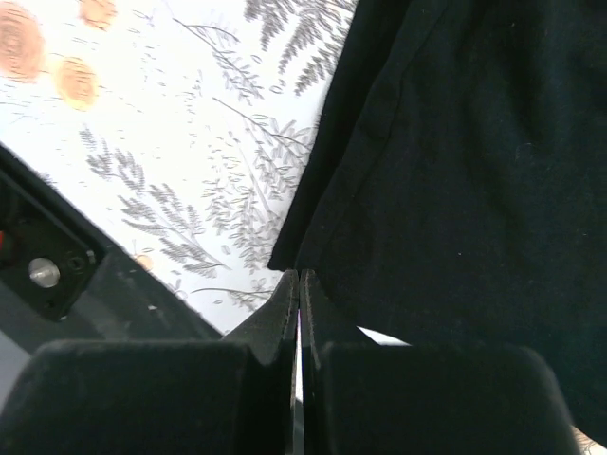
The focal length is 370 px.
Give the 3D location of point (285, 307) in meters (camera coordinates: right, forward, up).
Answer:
(-0.005, 0.101, -0.021)

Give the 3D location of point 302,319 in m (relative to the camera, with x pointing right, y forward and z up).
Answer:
(0.000, 0.096, -0.023)

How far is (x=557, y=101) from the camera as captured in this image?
151mm

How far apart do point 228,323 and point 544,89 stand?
7.71 inches

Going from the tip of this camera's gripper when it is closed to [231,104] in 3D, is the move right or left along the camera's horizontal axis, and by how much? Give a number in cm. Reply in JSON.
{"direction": "left", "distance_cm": 3.4}

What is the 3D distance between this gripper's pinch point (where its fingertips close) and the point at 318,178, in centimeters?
5.8

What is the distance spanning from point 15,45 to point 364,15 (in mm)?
186

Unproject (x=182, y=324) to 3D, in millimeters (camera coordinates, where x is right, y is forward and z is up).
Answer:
(-75, 230, -58)

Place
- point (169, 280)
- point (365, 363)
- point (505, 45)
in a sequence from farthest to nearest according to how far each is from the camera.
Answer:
1. point (169, 280)
2. point (505, 45)
3. point (365, 363)

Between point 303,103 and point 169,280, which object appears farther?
point 169,280

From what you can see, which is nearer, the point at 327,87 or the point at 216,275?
the point at 327,87

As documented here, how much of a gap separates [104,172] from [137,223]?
34 millimetres

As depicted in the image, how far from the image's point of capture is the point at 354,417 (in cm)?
3.0

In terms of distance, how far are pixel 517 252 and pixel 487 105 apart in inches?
2.70

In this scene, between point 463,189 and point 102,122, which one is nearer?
point 463,189

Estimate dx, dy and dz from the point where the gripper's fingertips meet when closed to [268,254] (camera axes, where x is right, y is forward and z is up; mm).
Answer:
(-18, 54, 7)

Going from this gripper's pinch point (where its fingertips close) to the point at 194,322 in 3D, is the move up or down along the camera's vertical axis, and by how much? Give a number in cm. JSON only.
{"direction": "down", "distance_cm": 3.7}

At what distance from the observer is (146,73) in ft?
0.62

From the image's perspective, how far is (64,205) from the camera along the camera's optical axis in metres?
0.22

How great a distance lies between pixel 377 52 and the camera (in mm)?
164

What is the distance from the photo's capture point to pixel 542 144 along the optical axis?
6.20 inches

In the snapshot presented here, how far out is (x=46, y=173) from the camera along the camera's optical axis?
21.8 centimetres

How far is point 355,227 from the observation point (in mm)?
186

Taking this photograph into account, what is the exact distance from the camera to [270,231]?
19.9 cm

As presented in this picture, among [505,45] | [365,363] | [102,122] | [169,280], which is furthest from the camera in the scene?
[169,280]

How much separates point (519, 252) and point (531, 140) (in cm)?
5.1

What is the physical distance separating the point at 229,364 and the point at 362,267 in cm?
16.1
